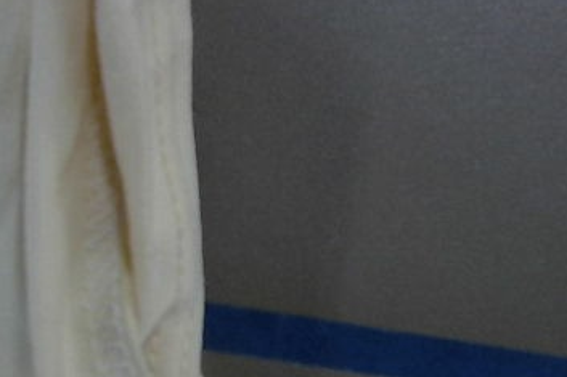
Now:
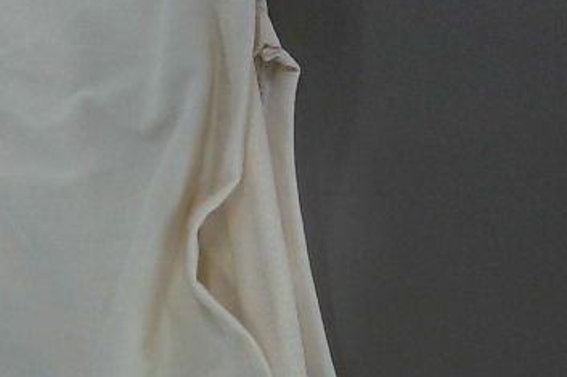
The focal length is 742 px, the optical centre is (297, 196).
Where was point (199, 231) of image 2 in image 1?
out of view
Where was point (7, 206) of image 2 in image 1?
out of view
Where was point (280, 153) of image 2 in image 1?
out of view
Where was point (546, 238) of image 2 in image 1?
out of view
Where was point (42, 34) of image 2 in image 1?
out of view
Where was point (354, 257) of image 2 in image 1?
out of view
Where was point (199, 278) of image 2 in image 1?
out of view
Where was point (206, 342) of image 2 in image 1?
out of view
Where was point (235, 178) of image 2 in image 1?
out of view
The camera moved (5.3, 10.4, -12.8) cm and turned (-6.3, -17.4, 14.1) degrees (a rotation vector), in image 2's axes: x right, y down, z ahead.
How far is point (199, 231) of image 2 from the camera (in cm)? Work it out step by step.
Match in image 1: out of view, so can't triangulate
Depth ≈ 28.9 cm
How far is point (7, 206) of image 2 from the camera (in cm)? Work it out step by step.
Match in image 1: out of view, so can't triangulate
Depth ≈ 31.1 cm
